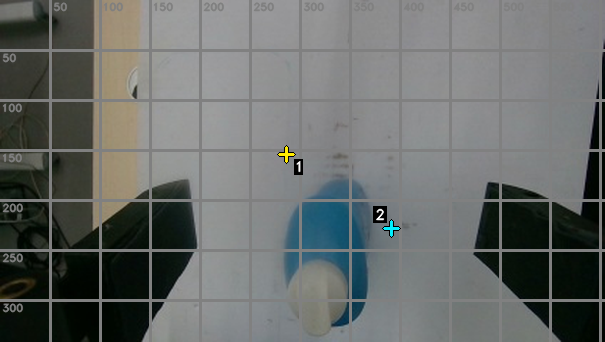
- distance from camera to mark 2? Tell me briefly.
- 13.3 inches, roughly.
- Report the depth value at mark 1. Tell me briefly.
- Mark 1 sits about 14.1 inches away.
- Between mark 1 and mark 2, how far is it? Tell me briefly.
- Straight line: 5.7 inches.
